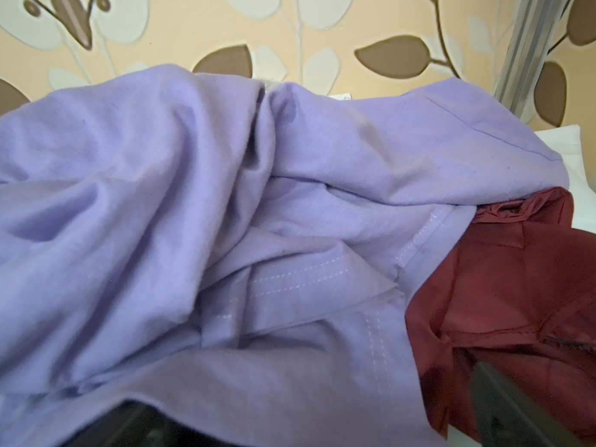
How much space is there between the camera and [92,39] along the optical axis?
1.334 ft

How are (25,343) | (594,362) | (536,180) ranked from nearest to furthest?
(25,343)
(594,362)
(536,180)

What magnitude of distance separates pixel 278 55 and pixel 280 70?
0.76 inches

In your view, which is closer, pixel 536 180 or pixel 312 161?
pixel 312 161

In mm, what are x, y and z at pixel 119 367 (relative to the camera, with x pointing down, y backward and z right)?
(46, -106, -60)

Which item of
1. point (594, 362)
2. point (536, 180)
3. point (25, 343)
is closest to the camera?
point (25, 343)

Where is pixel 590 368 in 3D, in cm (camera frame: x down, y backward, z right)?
(7.0, -13.6, 15.0)

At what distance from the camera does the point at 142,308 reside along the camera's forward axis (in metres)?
0.102

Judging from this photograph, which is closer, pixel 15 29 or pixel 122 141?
pixel 122 141

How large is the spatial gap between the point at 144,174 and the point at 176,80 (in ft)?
0.206

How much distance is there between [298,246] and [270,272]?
0.055 feet

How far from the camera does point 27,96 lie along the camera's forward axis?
455 mm

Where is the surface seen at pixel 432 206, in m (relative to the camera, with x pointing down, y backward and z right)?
(-0.010, -0.180, 0.088)

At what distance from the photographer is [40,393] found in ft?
0.338

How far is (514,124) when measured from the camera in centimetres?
23.8

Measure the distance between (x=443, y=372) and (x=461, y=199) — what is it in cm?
10.5

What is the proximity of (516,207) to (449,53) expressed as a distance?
28.8 cm

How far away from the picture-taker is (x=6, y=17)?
0.398 meters

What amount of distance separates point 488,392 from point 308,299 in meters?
0.078

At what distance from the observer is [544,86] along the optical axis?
0.365 metres

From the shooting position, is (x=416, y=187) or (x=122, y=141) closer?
(x=122, y=141)

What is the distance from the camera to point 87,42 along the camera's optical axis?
41.0cm

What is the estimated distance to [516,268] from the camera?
0.171 metres
